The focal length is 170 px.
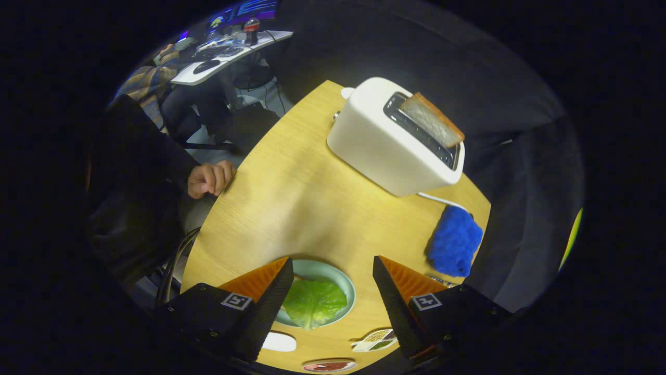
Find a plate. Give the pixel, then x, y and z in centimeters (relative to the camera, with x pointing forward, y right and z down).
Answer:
[344,284], at (29.5, 1.4, 20.4)

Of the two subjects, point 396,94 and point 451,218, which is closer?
point 396,94

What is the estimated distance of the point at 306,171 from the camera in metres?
0.326

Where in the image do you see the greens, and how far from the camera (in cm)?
(314,303), 25.9 cm

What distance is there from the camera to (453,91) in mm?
438

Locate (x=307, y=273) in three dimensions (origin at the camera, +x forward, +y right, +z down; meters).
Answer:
(0.291, -0.058, 0.174)

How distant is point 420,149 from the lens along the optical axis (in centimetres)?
20.3

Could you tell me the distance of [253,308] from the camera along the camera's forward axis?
0.061 meters

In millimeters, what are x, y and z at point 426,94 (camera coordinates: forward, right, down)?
(541, 383, -495)

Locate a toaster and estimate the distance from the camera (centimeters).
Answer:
(387,143), 21.5 centimeters

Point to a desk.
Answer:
[229,54]

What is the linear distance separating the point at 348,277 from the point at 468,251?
0.308 metres

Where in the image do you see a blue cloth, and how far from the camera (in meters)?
(454, 240), 0.316 meters

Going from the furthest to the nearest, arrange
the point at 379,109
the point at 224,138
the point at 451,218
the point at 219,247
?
the point at 224,138
the point at 451,218
the point at 219,247
the point at 379,109

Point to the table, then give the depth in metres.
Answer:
(291, 203), 0.315 metres

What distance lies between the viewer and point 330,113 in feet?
1.146

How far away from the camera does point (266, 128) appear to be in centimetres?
62.8

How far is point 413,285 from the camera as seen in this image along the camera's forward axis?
3.49 inches

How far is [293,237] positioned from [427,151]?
28.3 cm

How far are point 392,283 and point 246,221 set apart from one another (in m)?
0.290

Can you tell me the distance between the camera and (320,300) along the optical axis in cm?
26.7

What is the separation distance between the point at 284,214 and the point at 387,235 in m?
0.216

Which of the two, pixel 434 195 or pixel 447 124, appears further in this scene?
pixel 434 195
